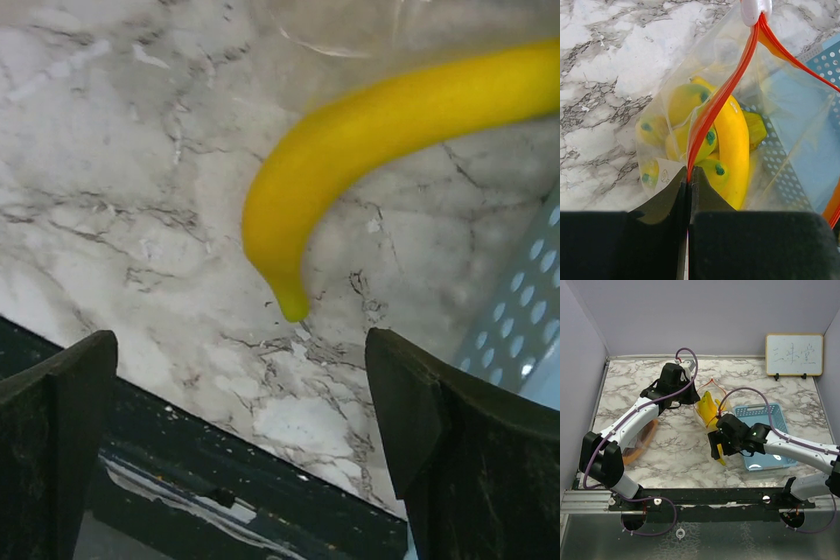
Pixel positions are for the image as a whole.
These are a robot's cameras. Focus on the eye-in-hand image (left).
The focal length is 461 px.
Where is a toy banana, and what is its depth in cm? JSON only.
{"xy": [401, 116], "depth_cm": 16.5}
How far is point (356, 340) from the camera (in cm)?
23.8
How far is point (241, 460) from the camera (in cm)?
28.5
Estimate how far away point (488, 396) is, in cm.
8.9
